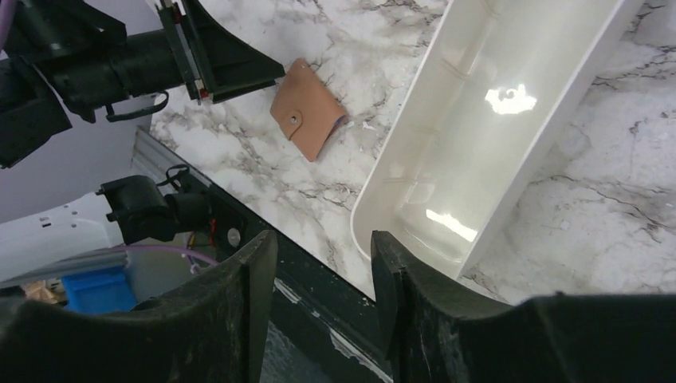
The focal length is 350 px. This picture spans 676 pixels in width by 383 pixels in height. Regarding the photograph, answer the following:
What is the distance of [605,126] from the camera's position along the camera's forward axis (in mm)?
257

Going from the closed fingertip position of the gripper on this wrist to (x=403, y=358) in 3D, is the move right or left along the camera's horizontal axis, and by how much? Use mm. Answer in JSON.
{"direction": "right", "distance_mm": 22}

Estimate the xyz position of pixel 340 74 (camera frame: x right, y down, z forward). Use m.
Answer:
(0.000, -0.138, 0.400)

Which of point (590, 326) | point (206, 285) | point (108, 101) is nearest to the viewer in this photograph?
point (590, 326)

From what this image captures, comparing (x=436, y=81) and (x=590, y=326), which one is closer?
(x=590, y=326)

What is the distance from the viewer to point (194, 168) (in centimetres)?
59.8

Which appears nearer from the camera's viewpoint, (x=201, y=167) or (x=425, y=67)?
(x=425, y=67)

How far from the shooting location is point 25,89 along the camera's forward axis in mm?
295

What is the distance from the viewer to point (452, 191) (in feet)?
1.082

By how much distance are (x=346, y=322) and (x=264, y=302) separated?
32.3 cm

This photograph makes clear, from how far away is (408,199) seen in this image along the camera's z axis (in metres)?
0.357

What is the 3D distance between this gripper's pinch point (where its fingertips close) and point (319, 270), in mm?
298

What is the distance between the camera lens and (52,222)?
0.405 metres

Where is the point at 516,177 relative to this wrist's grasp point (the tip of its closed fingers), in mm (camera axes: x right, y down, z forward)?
(122, -29, 76)

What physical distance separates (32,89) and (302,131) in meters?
0.257

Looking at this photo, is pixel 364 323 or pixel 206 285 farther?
pixel 364 323

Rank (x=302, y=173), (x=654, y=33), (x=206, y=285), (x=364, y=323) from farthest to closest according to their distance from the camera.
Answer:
(x=302, y=173) → (x=364, y=323) → (x=654, y=33) → (x=206, y=285)

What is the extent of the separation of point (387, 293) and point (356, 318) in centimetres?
31.8

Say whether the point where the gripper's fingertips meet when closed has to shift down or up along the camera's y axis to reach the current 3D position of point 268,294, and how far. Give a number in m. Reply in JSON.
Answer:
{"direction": "down", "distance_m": 0.018}

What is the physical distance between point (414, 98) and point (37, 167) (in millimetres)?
698

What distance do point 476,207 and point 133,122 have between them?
27.64 inches

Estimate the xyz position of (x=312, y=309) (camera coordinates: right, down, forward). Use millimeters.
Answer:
(-36, 149, 443)

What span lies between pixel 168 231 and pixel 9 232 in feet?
0.546

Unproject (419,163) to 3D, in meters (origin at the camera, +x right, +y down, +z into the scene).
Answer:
(0.079, -0.031, 0.346)

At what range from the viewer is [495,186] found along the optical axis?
1.004 feet

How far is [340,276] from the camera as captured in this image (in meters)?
0.418

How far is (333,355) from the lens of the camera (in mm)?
423
